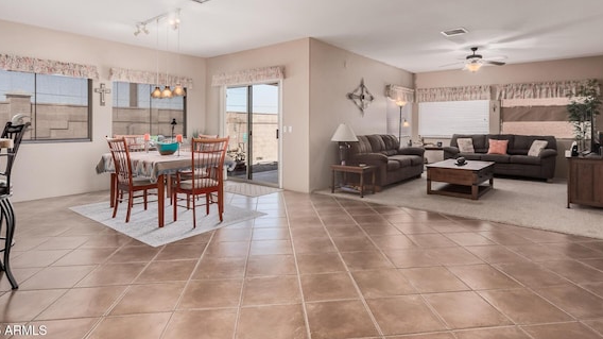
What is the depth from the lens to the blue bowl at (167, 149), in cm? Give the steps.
Edges: (157, 147), (178, 147)
Real size across the view ≈ 26.9 cm
Apparent size = 178 - 157 = 21 px
Focal length ≈ 340 px
Depth = focal length × real size / apparent size = 340 × 26.9 / 21 = 435.5 cm
